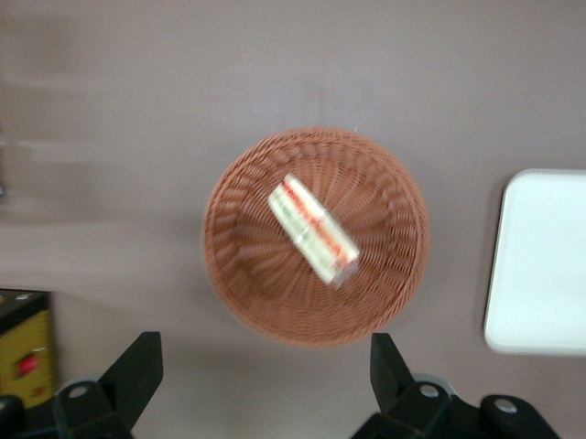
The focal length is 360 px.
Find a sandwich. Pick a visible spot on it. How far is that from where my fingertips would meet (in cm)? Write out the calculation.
Where the fingertips would meet: at (269, 337), depth ~ 16.3 cm
Sandwich: at (312, 230), depth ~ 41.4 cm
Forward = object depth - fingertip depth = 41.4 - 16.3 = 25.1 cm
Right of the fingertips ~ 3.2 cm
Down from the fingertips ~ -4.6 cm
Straight-line distance = sqrt(forward**2 + right**2 + down**2) = sqrt(25.1**2 + 3.2**2 + (-4.6)**2) = 25.7 cm
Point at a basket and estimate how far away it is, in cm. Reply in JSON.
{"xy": [220, 266], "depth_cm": 47.6}
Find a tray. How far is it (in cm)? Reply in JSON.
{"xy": [540, 261], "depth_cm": 51.0}
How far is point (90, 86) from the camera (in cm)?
47.7
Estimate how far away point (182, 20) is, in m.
0.459
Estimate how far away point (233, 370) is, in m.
0.555
